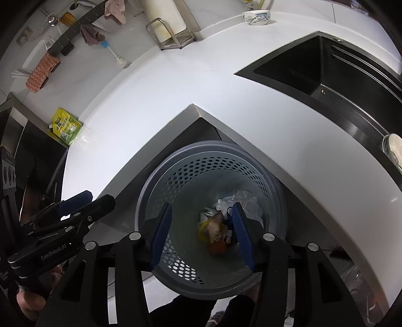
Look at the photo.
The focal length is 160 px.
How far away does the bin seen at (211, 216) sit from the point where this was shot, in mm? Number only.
433

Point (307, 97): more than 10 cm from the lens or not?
yes

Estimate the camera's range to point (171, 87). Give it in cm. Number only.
29.9

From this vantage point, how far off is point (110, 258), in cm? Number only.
6.0

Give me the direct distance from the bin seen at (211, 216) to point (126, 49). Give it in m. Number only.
0.788

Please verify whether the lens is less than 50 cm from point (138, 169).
yes

